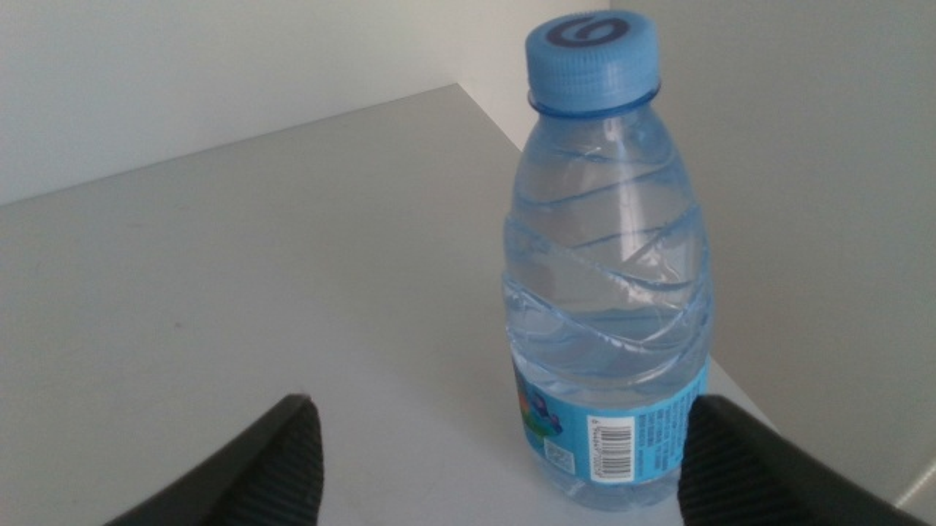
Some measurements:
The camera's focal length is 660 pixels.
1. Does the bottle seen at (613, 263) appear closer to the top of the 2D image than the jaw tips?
Yes.
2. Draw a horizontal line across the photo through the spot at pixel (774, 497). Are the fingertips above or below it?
The fingertips appear above the spot at pixel (774, 497) in the photo.
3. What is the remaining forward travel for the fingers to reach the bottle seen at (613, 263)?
Still 6.4 cm.
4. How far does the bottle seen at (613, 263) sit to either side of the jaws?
3.2 cm right to line up with the bottle seen at (613, 263).
